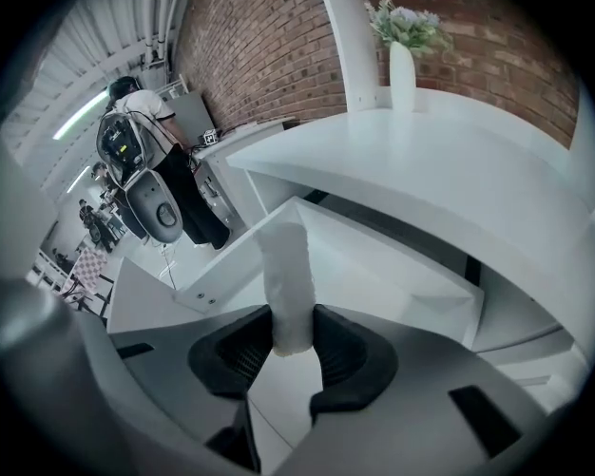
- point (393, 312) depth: 17.1 cm
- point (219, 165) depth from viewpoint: 60.2 cm
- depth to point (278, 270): 10.1 cm
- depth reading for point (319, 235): 26.5 cm
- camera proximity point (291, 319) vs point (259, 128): Point (291, 319)
